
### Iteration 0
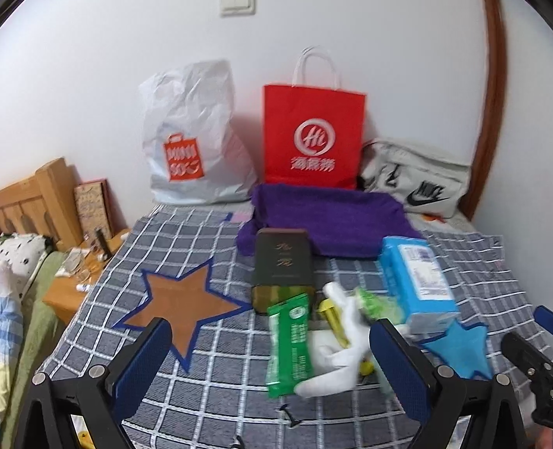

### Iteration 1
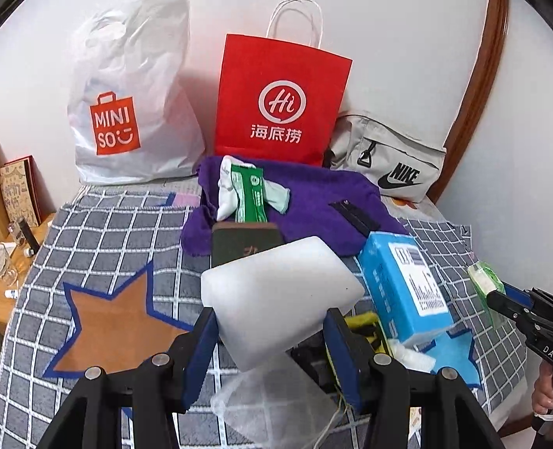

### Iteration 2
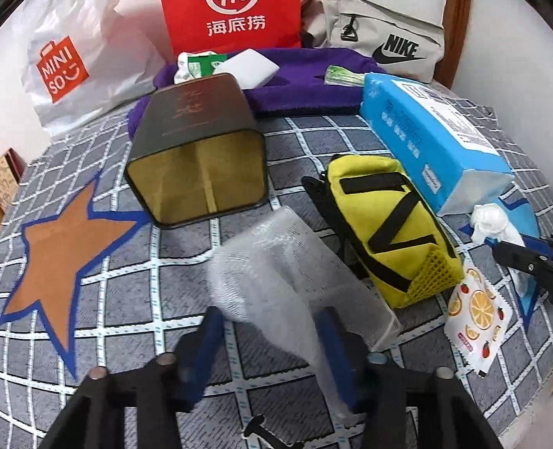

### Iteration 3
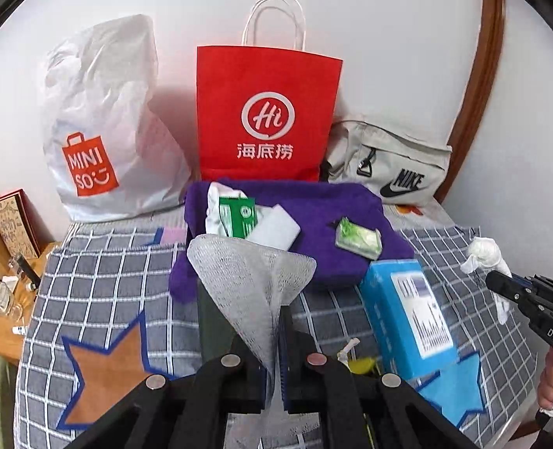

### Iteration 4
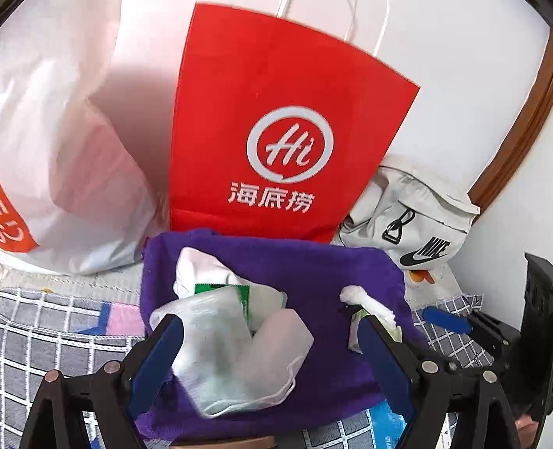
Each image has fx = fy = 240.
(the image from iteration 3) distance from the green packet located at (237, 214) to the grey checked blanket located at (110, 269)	0.207 metres
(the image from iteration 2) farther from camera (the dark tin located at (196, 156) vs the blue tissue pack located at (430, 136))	The blue tissue pack
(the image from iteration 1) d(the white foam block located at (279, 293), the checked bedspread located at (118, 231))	0.293 metres
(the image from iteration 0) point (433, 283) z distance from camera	0.287 metres
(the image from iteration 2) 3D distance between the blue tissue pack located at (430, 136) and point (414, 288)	0.115 metres
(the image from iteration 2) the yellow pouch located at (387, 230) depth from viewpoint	0.129 metres
